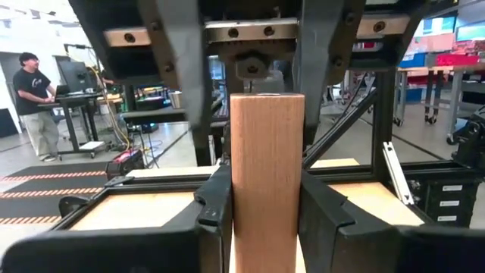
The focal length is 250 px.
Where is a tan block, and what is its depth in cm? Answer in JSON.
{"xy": [265, 152], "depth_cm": 8.7}
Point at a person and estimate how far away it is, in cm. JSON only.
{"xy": [34, 95], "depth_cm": 344.9}
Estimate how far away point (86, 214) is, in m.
0.577
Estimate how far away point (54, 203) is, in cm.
244.1
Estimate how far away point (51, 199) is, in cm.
253.7
